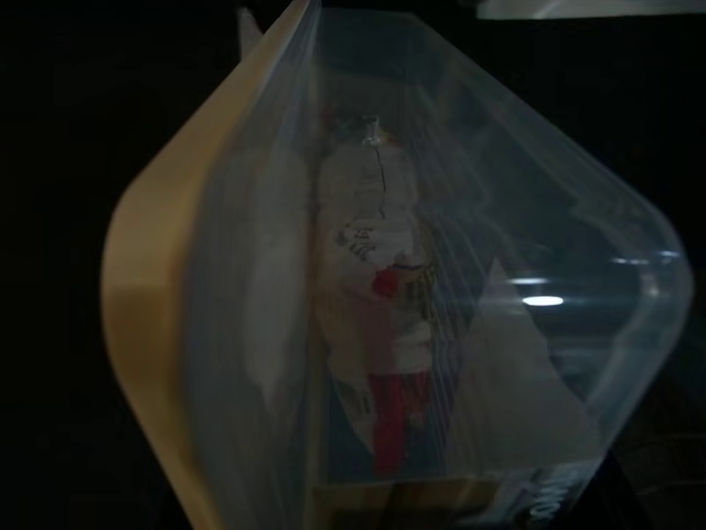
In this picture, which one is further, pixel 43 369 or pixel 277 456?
pixel 43 369

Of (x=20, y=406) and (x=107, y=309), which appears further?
(x=20, y=406)

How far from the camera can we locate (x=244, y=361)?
2.79 inches

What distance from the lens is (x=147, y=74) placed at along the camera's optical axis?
0.513m

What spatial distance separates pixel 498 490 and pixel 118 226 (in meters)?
0.074

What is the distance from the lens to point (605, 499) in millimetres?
67

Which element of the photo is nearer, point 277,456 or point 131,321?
point 131,321

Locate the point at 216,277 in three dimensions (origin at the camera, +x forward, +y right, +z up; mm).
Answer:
(60, -19, -2)

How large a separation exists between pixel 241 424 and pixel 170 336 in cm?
2.5

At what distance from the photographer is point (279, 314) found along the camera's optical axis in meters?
0.093

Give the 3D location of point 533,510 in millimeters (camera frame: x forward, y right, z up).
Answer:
(78, 31, -43)

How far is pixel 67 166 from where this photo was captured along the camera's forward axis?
523 millimetres

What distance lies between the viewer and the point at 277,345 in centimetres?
9.0

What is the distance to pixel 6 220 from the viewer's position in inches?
20.78

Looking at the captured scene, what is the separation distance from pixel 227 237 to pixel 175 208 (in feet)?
0.039

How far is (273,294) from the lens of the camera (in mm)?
90

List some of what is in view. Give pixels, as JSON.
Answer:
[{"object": "clear zip bag", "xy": [385, 298]}]

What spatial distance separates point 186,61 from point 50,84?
0.518 ft
